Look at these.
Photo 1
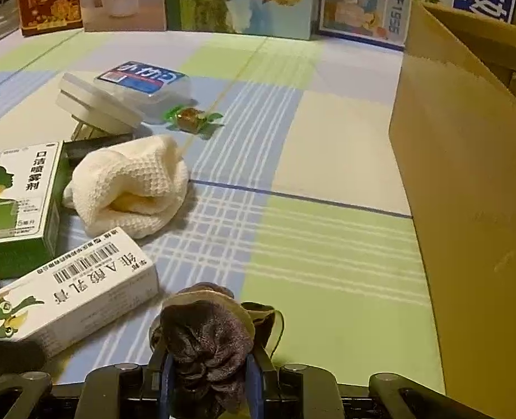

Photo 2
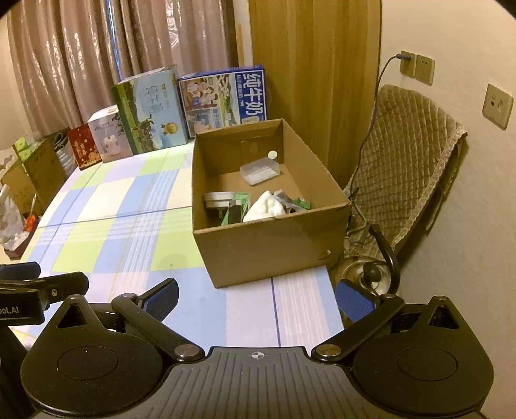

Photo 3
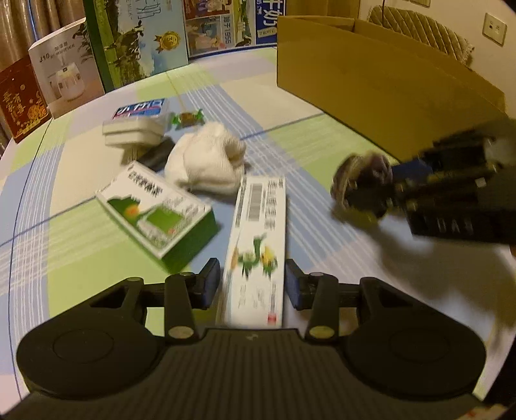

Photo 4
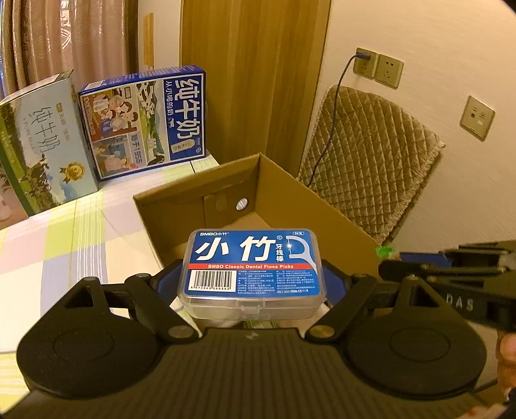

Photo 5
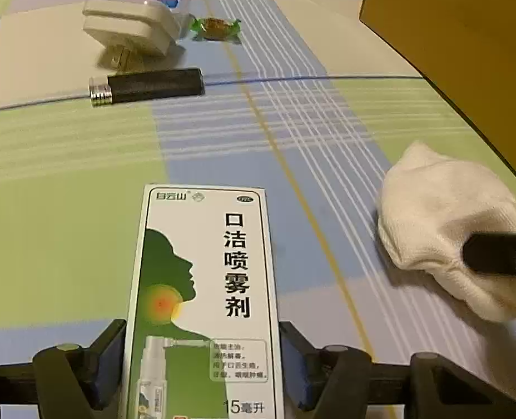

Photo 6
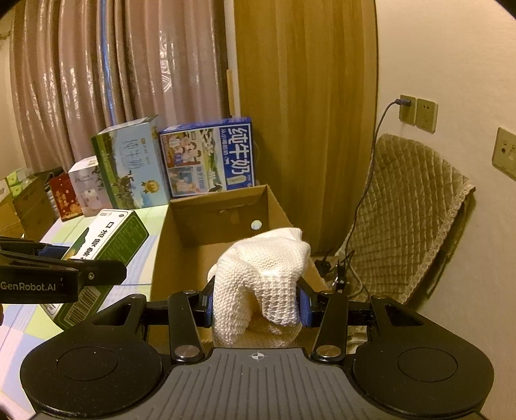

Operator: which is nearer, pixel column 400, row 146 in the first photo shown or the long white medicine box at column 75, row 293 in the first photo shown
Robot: the long white medicine box at column 75, row 293 in the first photo shown
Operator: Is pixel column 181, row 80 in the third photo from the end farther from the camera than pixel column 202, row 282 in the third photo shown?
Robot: yes
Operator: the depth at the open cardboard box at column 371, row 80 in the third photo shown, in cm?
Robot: roughly 22.8 centimetres
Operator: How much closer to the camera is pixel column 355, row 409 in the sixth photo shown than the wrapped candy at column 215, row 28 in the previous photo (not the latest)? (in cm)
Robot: 28.8 centimetres
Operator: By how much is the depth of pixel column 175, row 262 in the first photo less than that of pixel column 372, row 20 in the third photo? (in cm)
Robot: 36.7 centimetres
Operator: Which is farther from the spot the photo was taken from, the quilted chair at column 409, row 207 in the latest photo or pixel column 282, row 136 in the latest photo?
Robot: pixel column 282, row 136 in the latest photo
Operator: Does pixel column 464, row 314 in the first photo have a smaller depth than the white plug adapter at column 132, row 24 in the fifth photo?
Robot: yes
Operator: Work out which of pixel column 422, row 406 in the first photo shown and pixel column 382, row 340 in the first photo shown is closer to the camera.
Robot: pixel column 422, row 406 in the first photo shown
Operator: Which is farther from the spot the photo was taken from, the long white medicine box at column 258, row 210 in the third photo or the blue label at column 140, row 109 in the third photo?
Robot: the blue label
